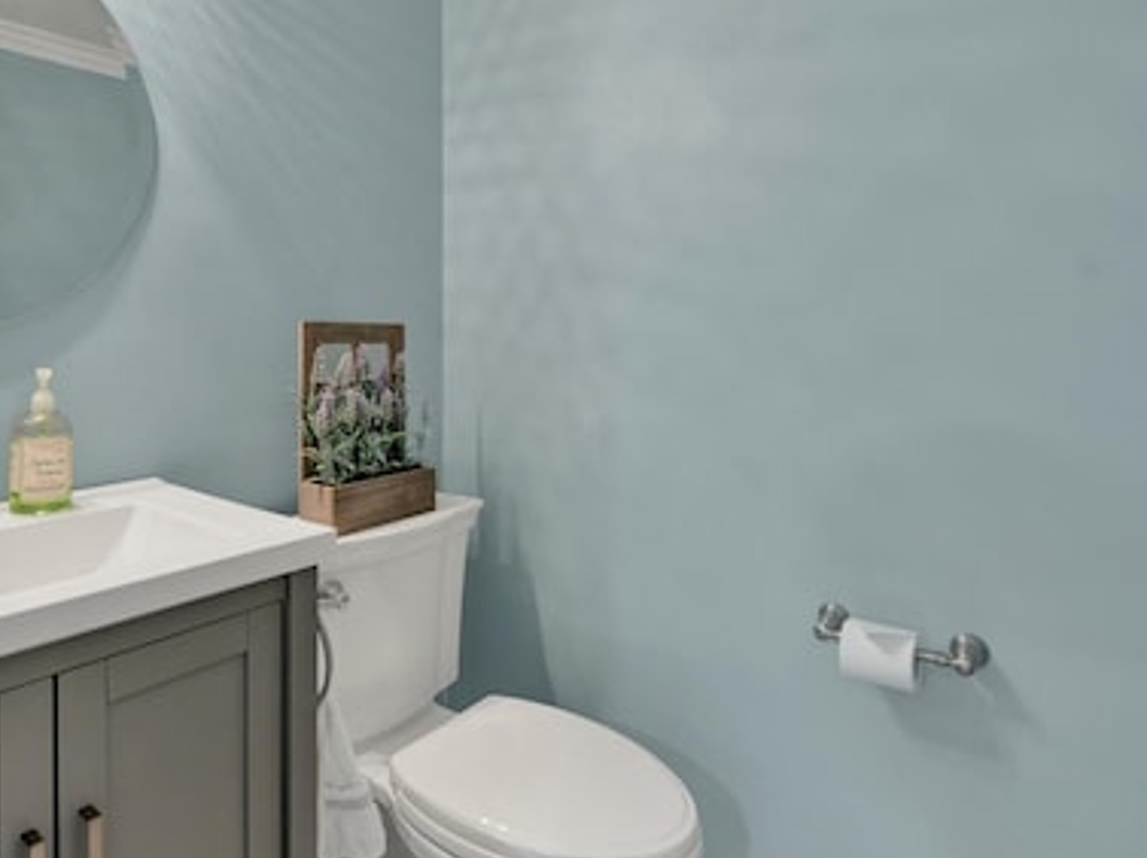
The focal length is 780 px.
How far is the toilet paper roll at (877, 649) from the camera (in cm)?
133.6
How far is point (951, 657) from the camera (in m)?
1.30
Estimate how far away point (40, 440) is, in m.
1.22
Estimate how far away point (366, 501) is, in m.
1.54
